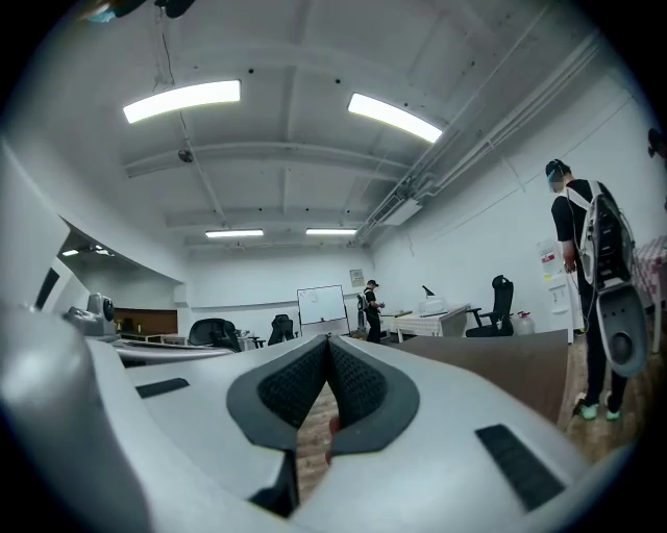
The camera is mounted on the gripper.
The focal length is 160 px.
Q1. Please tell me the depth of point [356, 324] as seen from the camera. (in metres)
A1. 4.496 m.

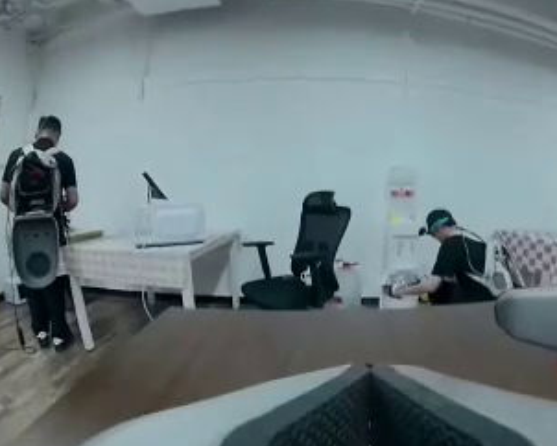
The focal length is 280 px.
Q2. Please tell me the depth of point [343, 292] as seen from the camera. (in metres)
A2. 2.113 m.

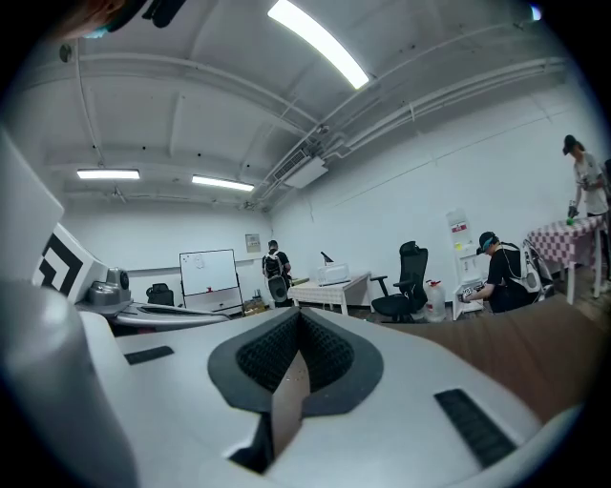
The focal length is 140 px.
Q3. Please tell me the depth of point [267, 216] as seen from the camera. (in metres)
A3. 4.627 m.

